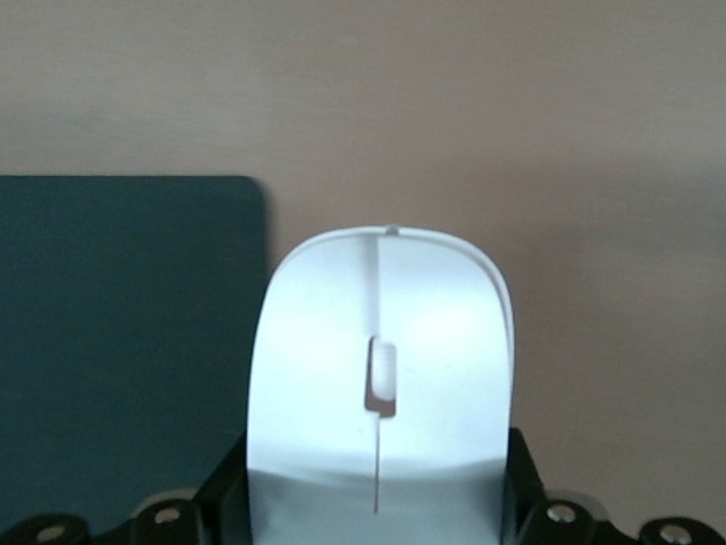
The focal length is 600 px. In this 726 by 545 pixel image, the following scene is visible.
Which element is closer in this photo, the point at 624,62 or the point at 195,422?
the point at 624,62

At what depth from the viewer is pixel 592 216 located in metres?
0.23

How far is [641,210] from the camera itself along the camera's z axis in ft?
0.74

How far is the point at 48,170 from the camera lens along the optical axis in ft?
0.81

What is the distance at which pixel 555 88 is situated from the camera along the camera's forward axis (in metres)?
0.22

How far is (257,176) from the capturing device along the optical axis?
0.24 meters

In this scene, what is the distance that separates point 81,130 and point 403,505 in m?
0.20

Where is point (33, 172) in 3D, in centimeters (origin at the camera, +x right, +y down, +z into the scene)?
(-13.0, -4.0, 24.8)

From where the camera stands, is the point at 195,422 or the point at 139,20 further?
the point at 195,422

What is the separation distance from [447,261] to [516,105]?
0.13 meters

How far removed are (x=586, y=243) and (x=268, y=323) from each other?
15.0 cm

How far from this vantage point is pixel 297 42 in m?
0.23

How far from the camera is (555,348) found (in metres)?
0.24

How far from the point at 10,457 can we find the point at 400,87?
0.23 m

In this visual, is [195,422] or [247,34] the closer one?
[247,34]

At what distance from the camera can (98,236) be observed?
0.25m

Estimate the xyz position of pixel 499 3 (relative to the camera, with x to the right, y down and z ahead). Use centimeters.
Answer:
(5.1, -10.1, 21.7)

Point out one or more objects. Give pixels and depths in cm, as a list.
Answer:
- white mouse [383, 383]: 12.4 cm
